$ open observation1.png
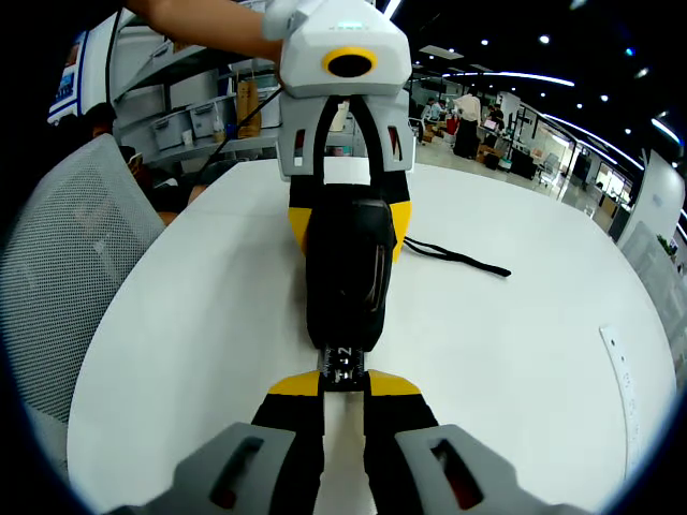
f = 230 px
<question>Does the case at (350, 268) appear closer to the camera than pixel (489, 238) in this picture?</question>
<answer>yes</answer>
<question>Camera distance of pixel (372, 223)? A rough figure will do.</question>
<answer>Pixel (372, 223) sits about 108mm away.</answer>
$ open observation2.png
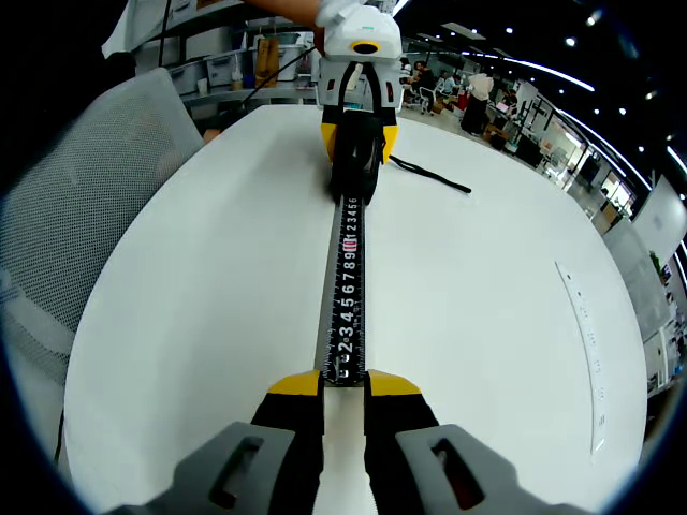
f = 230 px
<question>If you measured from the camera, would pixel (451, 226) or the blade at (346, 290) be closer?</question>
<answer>It's the blade at (346, 290).</answer>
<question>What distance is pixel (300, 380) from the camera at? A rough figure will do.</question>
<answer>Roughly 88mm from the viewpoint.</answer>
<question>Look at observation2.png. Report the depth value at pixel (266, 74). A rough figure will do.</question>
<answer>It's roughly 741mm from the lens.</answer>
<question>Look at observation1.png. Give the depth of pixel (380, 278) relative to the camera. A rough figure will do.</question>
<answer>It's about 110mm away.</answer>
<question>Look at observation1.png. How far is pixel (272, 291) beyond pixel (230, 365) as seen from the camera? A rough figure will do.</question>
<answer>Pixel (272, 291) is 51mm farther back.</answer>
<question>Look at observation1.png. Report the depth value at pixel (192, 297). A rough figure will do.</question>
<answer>166mm.</answer>
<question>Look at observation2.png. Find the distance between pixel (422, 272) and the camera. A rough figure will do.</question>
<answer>About 189mm.</answer>
